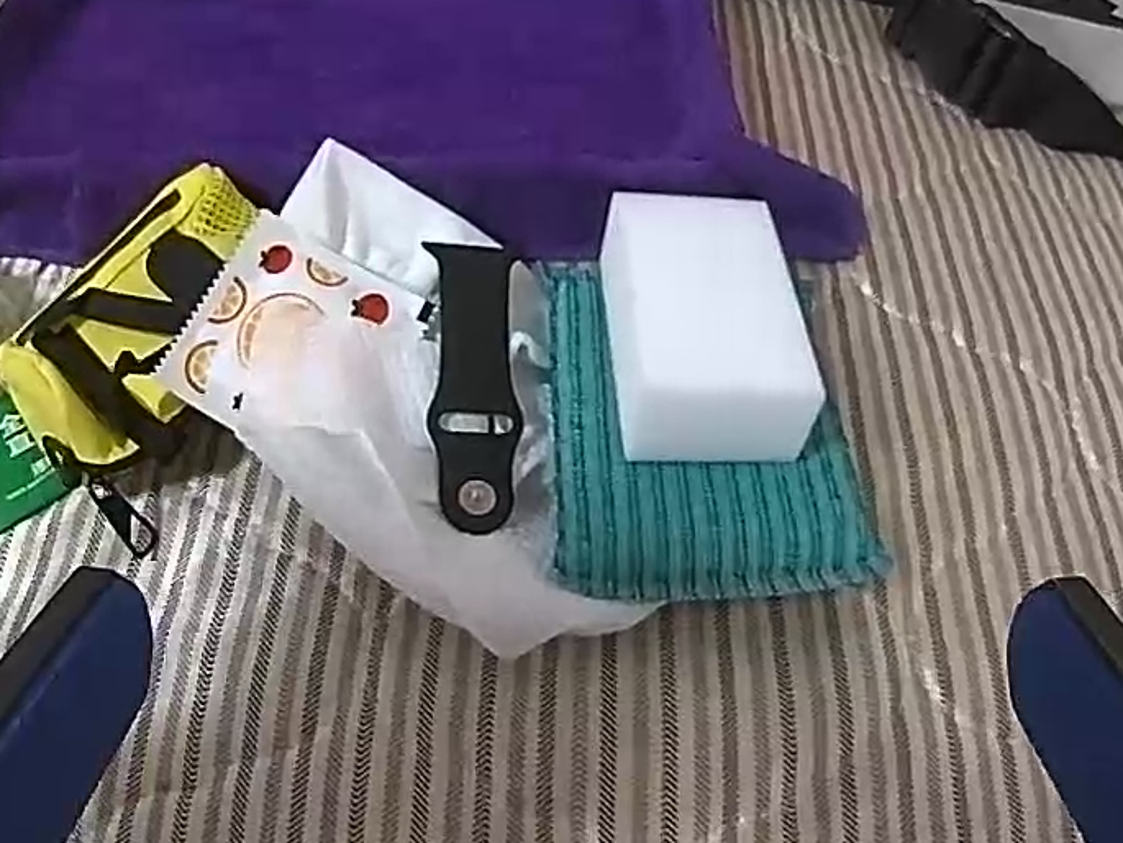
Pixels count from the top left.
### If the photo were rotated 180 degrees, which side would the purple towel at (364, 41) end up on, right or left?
right

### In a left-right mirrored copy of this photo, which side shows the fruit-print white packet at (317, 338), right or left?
right

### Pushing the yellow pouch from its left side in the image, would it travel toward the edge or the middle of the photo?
the middle

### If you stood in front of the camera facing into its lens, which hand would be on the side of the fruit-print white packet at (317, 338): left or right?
right

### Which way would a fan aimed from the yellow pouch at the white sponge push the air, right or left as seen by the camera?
right

